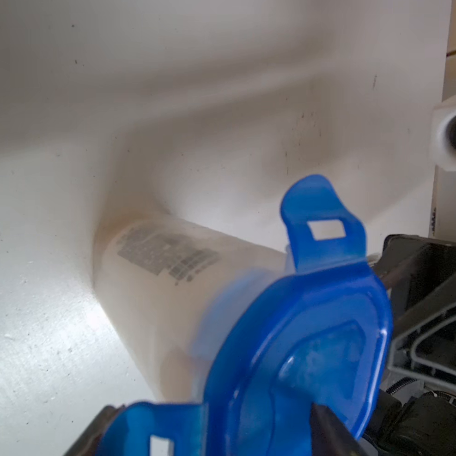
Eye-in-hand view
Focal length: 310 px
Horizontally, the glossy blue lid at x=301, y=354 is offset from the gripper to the right.
